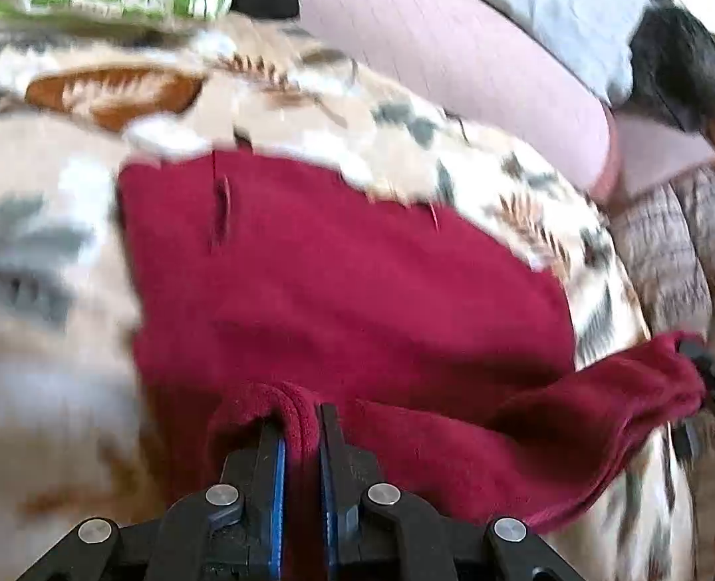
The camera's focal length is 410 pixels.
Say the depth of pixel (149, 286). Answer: About 20.0 cm
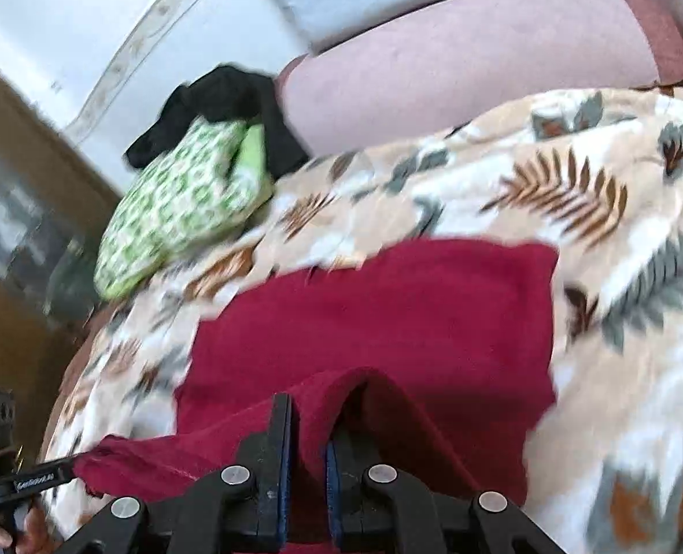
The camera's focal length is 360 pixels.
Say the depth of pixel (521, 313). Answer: About 24.0 cm
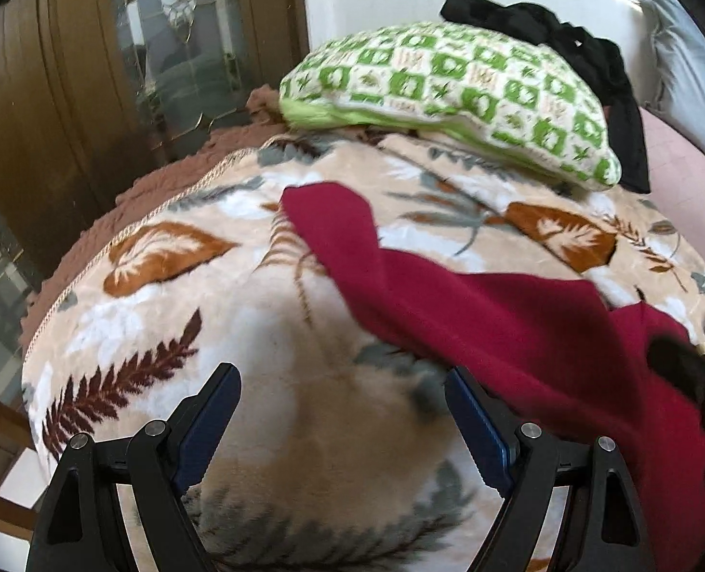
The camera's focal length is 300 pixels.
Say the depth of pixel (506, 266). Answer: About 24.2 cm
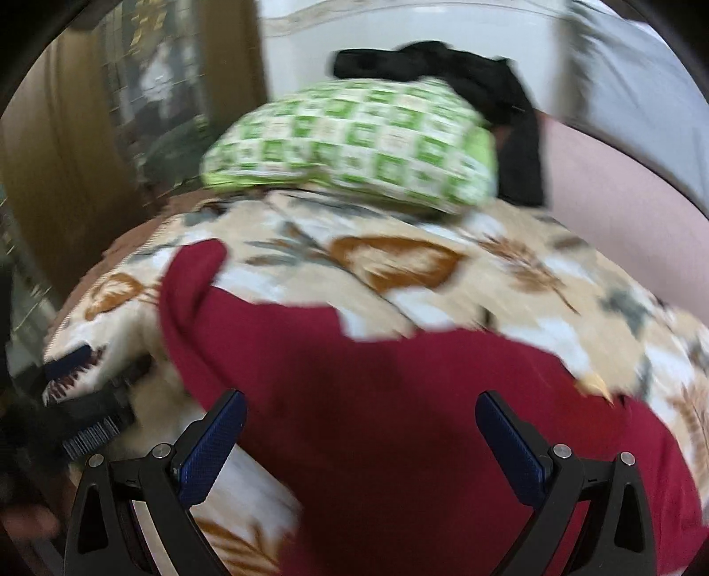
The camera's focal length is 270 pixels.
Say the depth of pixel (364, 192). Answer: About 35.9 cm
